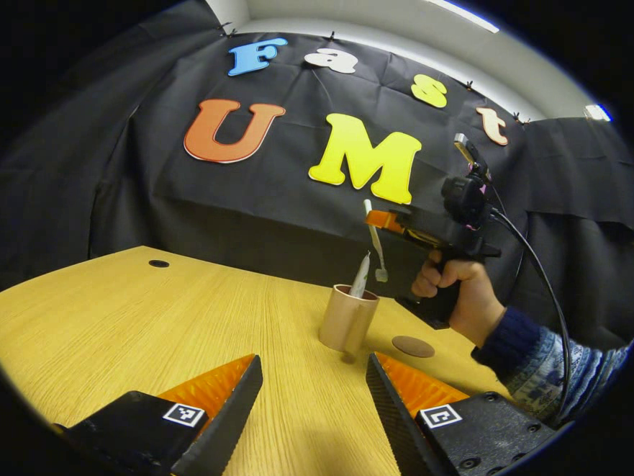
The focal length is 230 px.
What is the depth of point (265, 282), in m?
0.603
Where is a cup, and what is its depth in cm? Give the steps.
Position in the image: (347, 316)
Opposite edges: (325, 312), (368, 327)
Span in pixels = √((368 − 325)² + (327 − 312)²) = 46 px
Physical span ≈ 6.7 cm
Depth = focal length × physical span / span in pixels = 230 × 6.7 / 46 = 33.5 cm
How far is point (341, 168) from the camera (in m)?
0.666
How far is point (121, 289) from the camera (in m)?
0.283
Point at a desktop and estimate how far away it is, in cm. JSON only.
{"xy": [136, 324], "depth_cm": 22.1}
